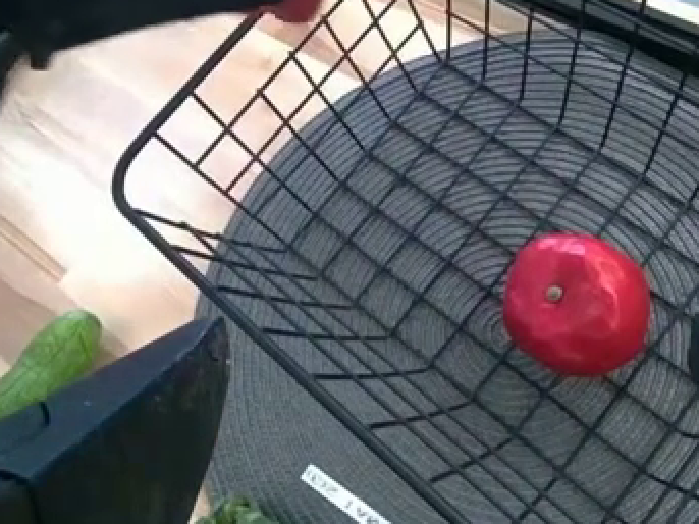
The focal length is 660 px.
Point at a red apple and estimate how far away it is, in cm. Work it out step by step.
Pixel: (573, 302)
Opposite edges: (502, 304), (649, 304)
Size in pixels = 649 - 502 = 147 px
True size ~ 6.6 cm
Distance = focal length * true size / size in pixels = 660 * 6.6 / 147 = 29.6 cm
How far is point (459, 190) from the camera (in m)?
0.40
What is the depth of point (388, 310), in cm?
37.8
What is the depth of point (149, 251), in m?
0.43
